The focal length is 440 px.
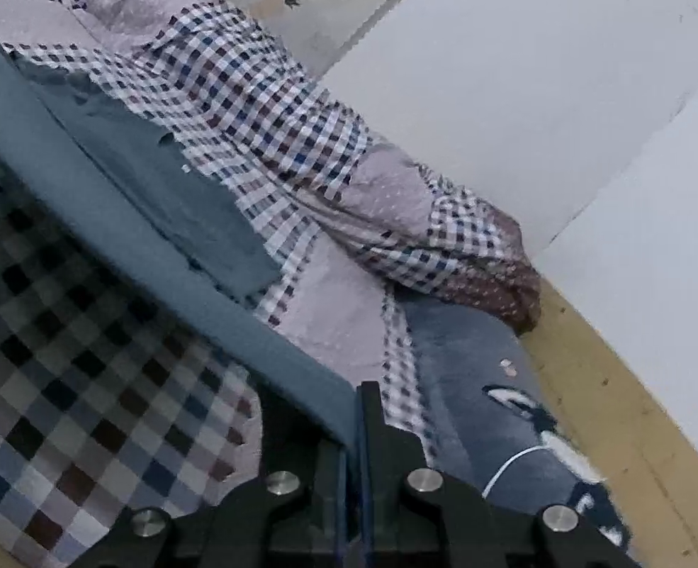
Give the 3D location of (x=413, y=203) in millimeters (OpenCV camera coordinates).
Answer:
(172, -215, 1142)

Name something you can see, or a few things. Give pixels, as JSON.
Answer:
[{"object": "blue-grey garment", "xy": [90, 159]}]

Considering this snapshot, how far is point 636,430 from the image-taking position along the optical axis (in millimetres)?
735

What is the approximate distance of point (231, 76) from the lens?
3.255 ft

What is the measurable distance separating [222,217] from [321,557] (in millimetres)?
700

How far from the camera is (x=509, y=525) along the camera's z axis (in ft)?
0.225

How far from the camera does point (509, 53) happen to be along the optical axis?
1377 millimetres

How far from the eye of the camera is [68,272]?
0.374 m

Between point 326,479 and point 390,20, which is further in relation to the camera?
point 390,20

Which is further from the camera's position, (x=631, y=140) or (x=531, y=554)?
(x=631, y=140)

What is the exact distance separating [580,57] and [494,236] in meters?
0.899

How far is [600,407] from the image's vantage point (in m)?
0.856

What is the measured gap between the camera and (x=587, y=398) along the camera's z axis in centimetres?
90.4

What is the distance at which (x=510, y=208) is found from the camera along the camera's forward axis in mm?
1598

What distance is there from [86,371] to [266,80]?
93.1 centimetres

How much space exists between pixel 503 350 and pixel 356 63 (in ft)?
3.580

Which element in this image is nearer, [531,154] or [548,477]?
[548,477]

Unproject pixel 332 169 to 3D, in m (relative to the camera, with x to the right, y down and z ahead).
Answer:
(-0.042, -0.292, 1.092)
